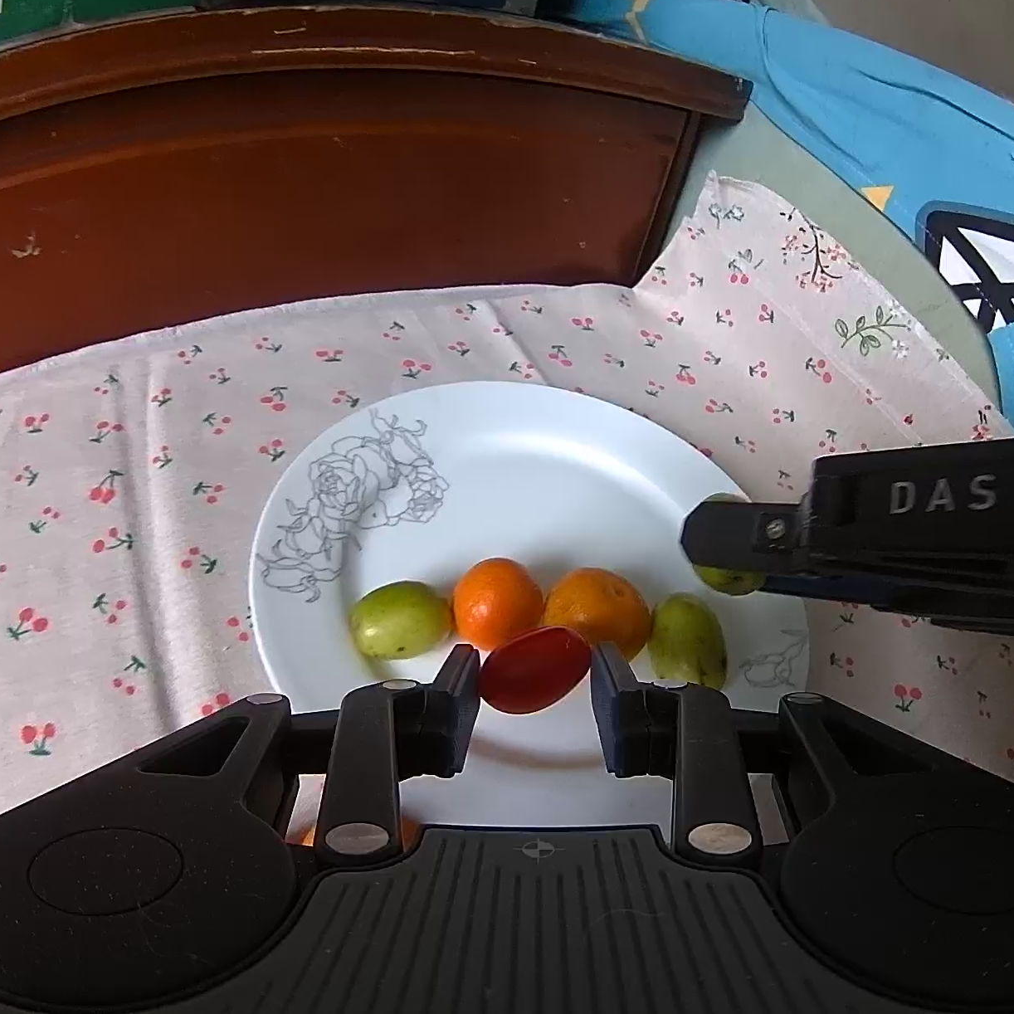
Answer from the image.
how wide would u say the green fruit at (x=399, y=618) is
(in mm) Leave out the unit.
32
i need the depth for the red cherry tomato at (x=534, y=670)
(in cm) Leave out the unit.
14.5
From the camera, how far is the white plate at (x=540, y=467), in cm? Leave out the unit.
26.7
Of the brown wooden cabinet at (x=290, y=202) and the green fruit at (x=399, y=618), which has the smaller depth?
green fruit
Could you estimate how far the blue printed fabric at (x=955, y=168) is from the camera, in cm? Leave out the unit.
22.1
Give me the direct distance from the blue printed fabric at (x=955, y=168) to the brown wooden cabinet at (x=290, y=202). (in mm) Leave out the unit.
332
